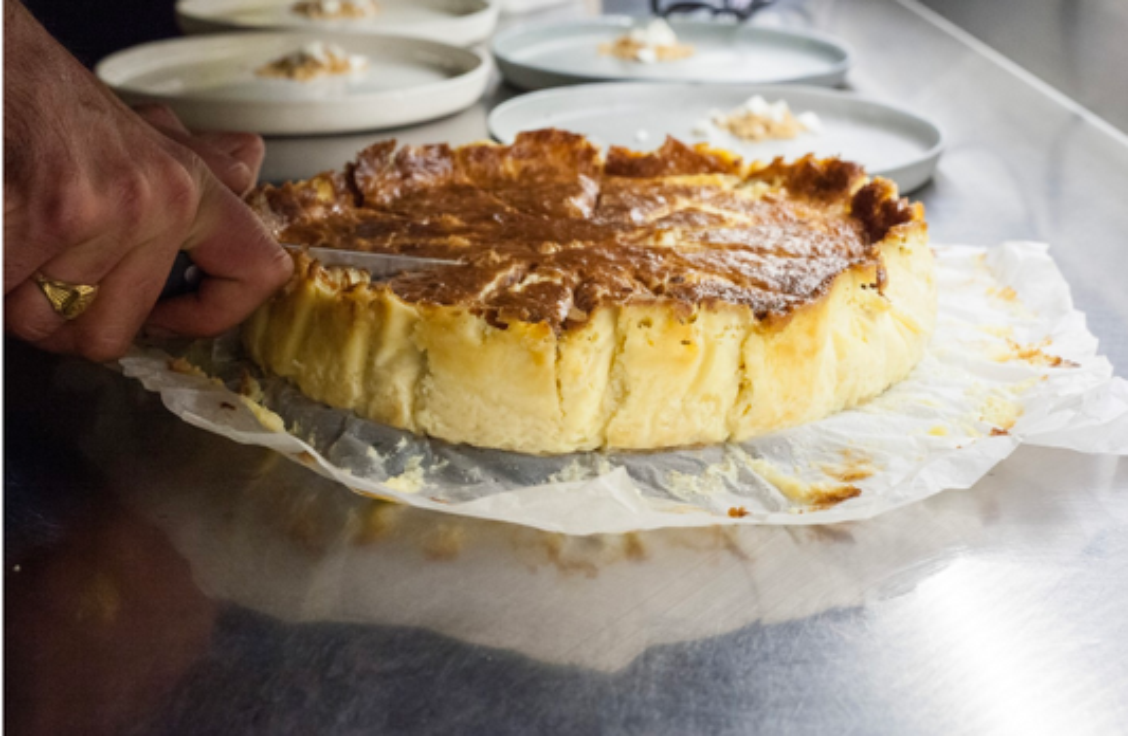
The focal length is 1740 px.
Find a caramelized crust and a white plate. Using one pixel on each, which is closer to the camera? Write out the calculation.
Caramelized crust: at (593, 225), depth ≈ 62.8 cm
White plate: at (693, 104), depth ≈ 87.5 cm
Comparison: 62.8 < 87.5
Answer: caramelized crust
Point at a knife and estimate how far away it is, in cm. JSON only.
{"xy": [320, 254], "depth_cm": 59.5}
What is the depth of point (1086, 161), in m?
0.822
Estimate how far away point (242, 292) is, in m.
0.559
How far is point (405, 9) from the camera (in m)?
1.113
